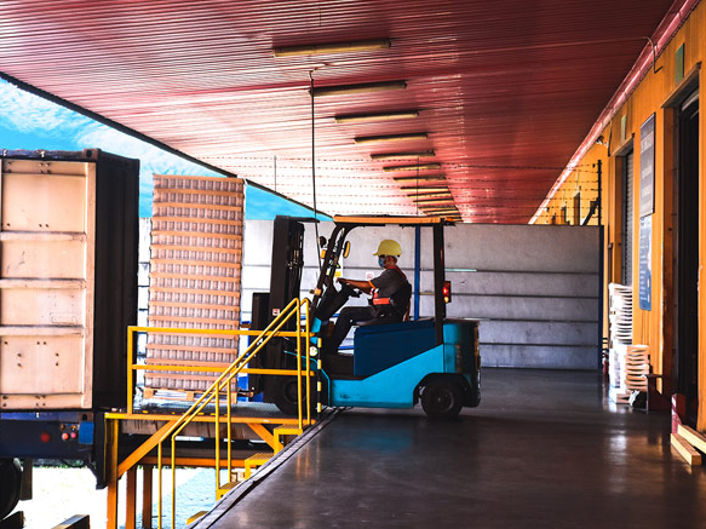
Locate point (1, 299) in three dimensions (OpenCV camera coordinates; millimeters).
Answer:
(-3620, 362, 9282)

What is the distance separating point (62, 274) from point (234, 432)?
8.74 ft

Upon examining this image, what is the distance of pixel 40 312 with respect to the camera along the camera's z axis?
9386mm

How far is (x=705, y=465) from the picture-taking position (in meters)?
8.17

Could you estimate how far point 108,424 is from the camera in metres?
10.0

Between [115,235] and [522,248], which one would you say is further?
[522,248]

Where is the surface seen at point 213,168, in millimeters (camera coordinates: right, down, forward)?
(-3678, -2526, 23827)

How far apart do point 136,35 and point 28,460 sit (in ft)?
18.3

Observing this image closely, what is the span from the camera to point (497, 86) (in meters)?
15.9

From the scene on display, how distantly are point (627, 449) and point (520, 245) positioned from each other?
29.9 feet

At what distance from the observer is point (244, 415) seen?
10.3m

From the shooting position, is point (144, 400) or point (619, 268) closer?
point (144, 400)

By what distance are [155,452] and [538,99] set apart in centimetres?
1012

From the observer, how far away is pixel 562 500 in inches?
258

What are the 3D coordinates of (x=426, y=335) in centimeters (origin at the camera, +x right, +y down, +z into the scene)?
(84, 82, 1034)

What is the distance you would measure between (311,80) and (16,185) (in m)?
6.38

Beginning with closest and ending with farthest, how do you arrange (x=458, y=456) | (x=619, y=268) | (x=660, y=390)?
(x=458, y=456), (x=660, y=390), (x=619, y=268)

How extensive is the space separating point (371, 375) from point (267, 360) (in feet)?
4.13

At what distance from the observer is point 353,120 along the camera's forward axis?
18.0m

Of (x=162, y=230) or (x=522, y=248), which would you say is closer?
(x=162, y=230)

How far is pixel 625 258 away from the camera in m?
17.2

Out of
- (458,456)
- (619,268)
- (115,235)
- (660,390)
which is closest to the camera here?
(458,456)

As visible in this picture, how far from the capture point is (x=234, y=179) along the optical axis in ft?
35.9
